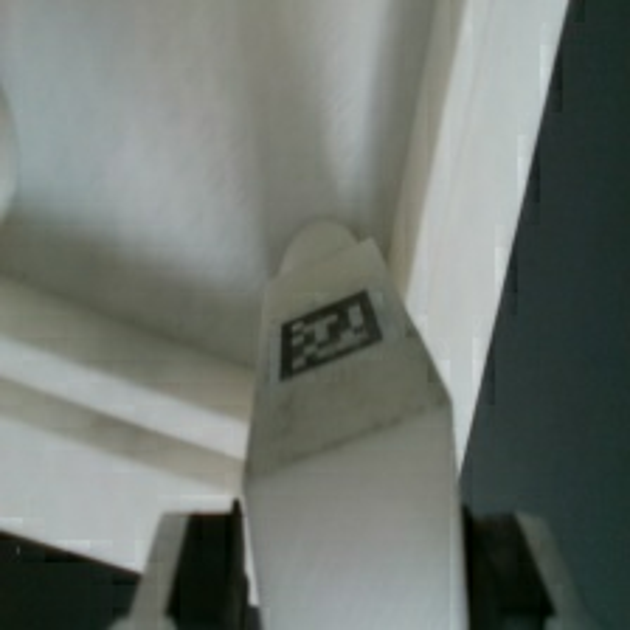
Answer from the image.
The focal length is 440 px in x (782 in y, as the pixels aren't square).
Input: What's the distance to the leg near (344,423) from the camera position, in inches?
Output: 2.6
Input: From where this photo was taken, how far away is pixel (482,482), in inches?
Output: 6.7
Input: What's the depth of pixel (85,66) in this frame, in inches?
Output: 5.1
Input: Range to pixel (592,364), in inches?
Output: 6.6
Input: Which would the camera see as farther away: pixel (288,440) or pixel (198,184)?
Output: pixel (198,184)
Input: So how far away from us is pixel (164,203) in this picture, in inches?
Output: 5.5
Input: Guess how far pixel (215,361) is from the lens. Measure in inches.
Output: 5.7
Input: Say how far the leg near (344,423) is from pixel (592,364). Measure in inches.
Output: 5.5
